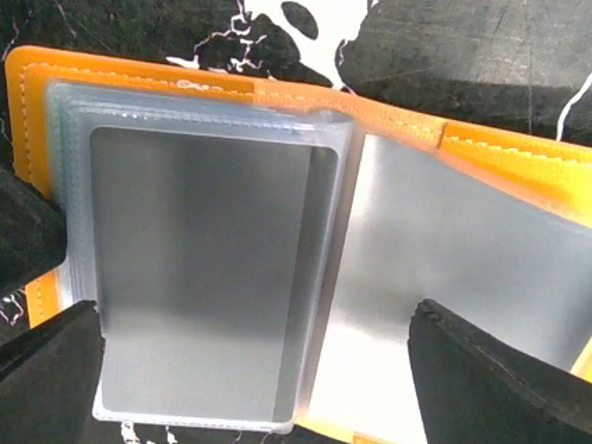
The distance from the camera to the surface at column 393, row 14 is 13 centimeters.
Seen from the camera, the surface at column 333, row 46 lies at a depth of 13 centimeters.
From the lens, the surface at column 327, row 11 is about 13 centimeters away.
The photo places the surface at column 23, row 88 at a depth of 14 centimeters.
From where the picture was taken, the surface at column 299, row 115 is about 13 centimeters away.
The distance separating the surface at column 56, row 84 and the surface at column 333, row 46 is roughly 6 centimeters.
